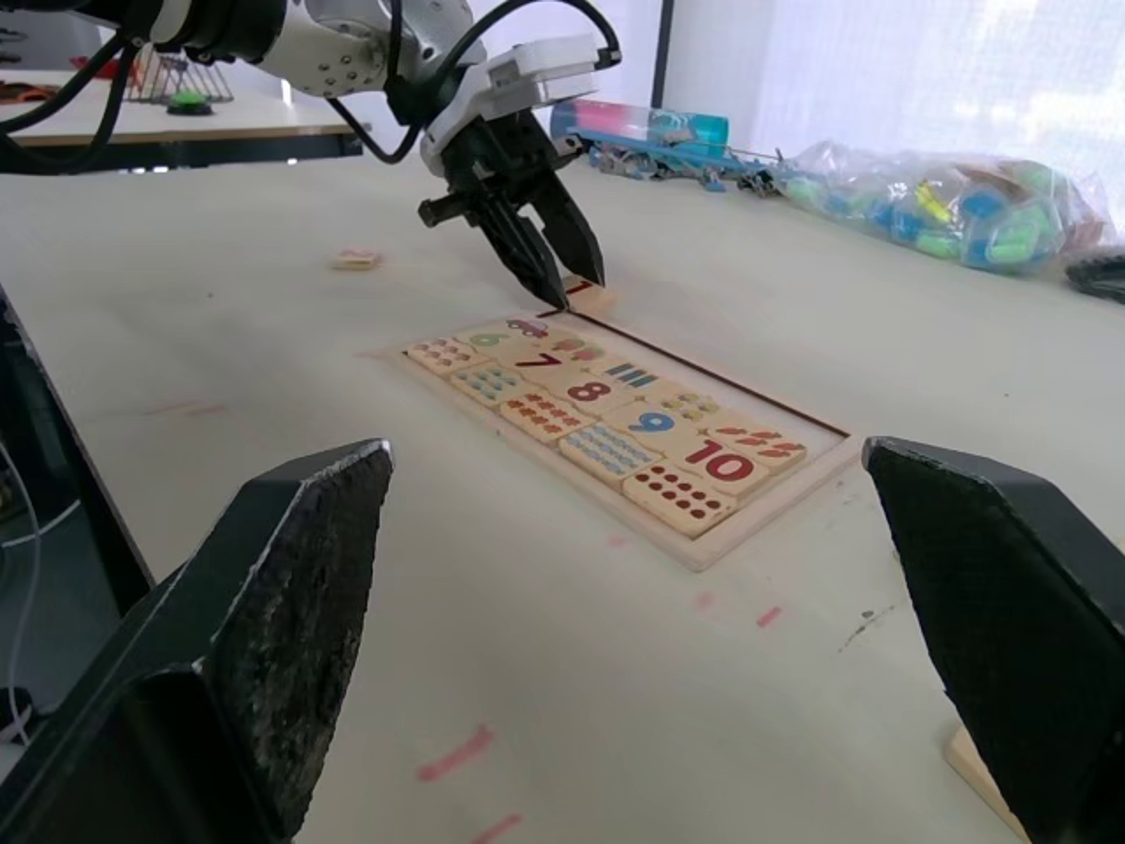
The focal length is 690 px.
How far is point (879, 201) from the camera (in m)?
0.63
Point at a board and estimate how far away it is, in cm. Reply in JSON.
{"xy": [616, 412], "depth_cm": 30.4}
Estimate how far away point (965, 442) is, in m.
0.31
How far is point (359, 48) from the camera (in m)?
0.38
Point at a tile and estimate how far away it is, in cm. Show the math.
Pixel: (665, 491)
Endpoints: (636, 474), (717, 521)
Size in pixels = √((717 - 636)² + (521 - 474)²) = 94 px
Real size ≈ 3.6 cm
Distance from the camera = focal length × real size / size in pixels = 690 × 3.6 / 94 = 26.4 cm
